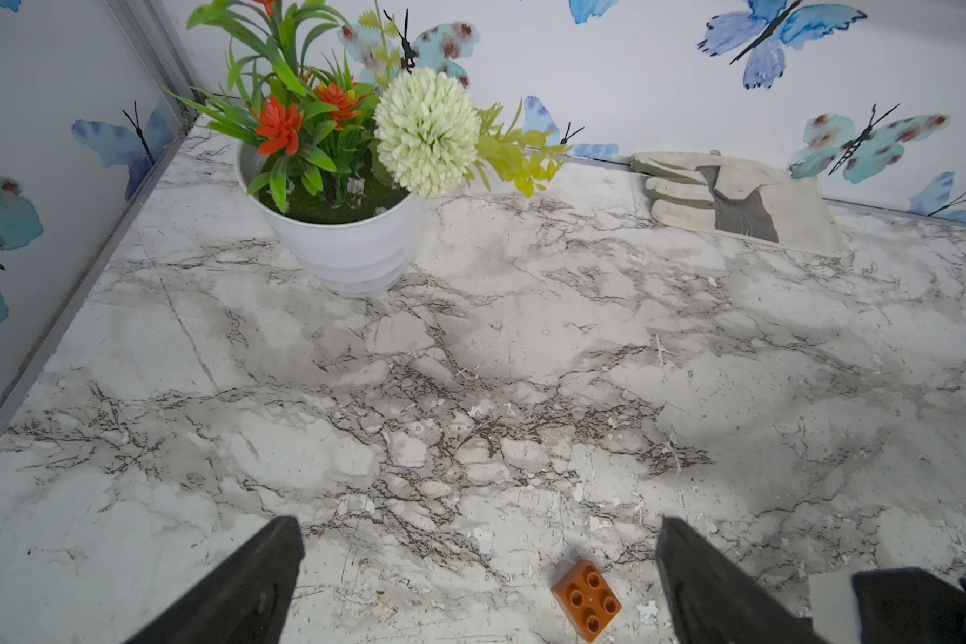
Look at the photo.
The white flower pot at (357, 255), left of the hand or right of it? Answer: left
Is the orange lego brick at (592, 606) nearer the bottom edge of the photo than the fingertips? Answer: yes
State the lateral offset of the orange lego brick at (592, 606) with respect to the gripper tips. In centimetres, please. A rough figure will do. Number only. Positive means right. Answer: 8
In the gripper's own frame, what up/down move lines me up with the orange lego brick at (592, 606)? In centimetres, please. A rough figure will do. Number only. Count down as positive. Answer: 17
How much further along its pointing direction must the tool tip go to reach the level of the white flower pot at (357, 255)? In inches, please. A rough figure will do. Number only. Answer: 7
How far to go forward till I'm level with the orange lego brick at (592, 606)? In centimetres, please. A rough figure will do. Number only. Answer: 7
